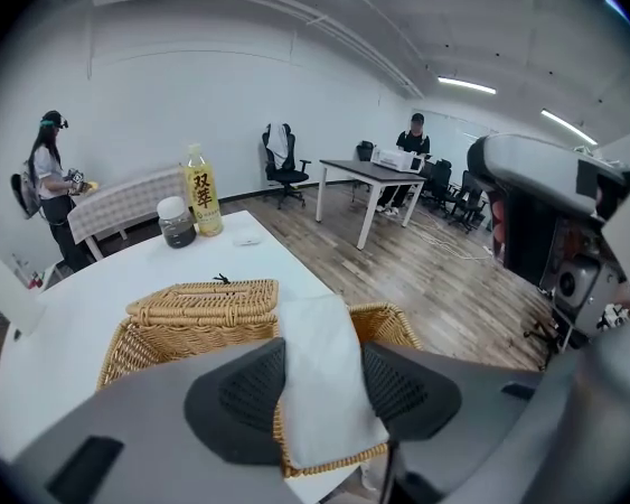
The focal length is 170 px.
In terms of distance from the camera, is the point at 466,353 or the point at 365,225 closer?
the point at 466,353

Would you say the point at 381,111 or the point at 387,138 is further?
the point at 387,138

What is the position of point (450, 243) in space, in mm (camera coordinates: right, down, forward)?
(1969, -144, 2054)

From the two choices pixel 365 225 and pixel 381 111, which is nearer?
pixel 365 225

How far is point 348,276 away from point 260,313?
1300 mm

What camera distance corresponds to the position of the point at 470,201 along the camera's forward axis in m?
2.287

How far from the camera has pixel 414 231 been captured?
7.104 feet

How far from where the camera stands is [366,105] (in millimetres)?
2780

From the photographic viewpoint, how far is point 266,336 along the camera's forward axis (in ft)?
0.493

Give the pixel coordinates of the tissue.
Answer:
(323, 380)

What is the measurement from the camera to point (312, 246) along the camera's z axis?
1.654 metres

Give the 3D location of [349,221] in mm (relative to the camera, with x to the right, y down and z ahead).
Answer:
(447, -403, 2149)

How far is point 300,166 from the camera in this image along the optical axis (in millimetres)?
2758

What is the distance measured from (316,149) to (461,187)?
109.36 inches

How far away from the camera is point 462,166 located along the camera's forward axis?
3.011 metres

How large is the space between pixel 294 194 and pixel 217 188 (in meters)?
1.131

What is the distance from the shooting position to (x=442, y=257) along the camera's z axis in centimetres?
175.9

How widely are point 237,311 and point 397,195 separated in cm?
276.3
